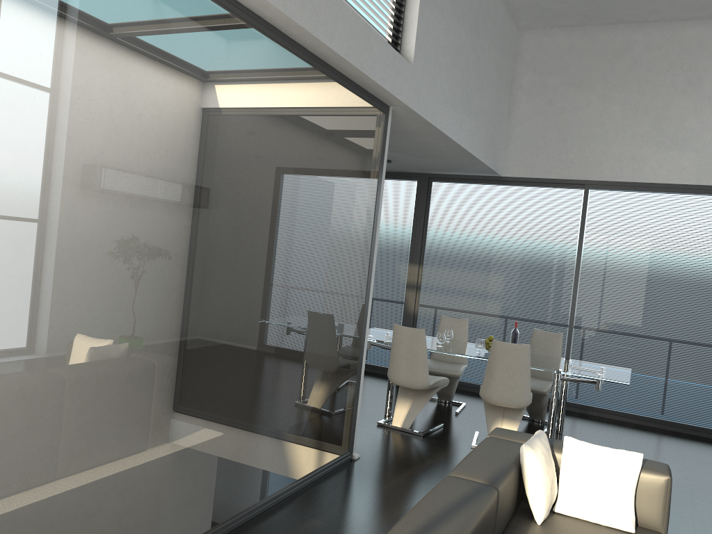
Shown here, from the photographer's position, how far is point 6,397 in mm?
2064

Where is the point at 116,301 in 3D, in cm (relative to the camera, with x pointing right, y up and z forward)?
(-95, -14, 245)

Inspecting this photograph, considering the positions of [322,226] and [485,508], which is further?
[322,226]

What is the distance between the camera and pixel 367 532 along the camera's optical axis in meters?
3.50

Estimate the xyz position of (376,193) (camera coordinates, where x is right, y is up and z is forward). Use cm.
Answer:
(15, 55, 462)

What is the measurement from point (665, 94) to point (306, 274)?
5.22m

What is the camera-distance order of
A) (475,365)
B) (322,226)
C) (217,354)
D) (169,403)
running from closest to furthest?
1. (169,403)
2. (217,354)
3. (322,226)
4. (475,365)

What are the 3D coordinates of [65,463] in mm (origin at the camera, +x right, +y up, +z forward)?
(-1089, -735, 2308)

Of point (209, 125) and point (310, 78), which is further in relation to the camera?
point (310, 78)

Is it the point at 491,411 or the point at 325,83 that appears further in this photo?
the point at 491,411

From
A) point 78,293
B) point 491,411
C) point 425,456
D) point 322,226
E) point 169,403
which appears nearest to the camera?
point 78,293

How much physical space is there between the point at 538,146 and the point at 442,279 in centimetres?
201

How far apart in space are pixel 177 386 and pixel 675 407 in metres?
5.91

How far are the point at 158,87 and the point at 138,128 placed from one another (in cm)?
21

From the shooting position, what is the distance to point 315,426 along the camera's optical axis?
4122mm

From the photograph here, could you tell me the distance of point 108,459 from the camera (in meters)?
2.50

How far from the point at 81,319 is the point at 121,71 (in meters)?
0.95

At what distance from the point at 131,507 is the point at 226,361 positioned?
807mm

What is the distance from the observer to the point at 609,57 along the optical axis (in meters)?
7.12

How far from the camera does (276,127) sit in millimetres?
3334

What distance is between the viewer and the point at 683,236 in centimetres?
675

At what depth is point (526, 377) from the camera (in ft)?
17.1

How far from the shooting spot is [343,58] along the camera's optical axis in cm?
363
